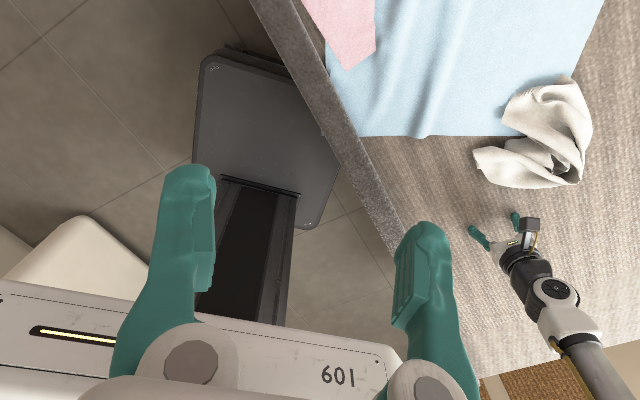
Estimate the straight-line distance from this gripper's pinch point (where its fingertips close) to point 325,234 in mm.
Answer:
1224

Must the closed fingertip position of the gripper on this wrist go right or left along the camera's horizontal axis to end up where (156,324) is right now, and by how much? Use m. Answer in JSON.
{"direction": "left", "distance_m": 0.030}

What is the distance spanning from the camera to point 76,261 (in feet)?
3.690

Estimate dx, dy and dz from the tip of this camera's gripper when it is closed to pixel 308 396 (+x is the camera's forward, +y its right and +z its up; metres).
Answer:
(0.118, -0.006, -0.144)

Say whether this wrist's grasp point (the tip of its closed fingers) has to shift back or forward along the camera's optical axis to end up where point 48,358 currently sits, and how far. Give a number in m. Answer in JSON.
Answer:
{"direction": "forward", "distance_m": 0.089}

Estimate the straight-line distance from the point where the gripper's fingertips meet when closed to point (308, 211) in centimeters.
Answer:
84.6

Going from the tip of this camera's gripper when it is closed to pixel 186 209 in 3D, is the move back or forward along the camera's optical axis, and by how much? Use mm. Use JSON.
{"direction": "back", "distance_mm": 30}

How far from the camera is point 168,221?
0.089 m

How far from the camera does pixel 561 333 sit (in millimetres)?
440

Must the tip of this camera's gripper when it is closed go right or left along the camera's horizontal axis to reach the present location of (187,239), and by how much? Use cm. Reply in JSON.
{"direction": "left", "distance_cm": 3.2}

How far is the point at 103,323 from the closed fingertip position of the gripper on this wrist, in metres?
0.218

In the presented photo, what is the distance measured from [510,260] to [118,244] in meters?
1.393

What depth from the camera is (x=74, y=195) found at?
1.219 m

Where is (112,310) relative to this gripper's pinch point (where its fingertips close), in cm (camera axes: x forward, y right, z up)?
(12.8, -16.3, -8.2)

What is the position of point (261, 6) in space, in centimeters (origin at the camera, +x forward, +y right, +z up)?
(42.2, -7.8, 26.0)

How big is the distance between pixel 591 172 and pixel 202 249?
0.768m

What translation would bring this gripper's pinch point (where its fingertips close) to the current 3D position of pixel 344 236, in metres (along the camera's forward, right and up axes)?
(1.223, 0.108, -0.150)

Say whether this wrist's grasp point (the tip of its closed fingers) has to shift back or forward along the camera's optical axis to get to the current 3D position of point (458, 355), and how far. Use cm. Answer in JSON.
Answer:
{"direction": "back", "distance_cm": 4.3}

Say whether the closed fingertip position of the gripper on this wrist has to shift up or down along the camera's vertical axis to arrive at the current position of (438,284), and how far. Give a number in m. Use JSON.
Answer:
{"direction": "down", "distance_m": 0.021}

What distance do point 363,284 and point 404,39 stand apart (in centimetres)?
123.3
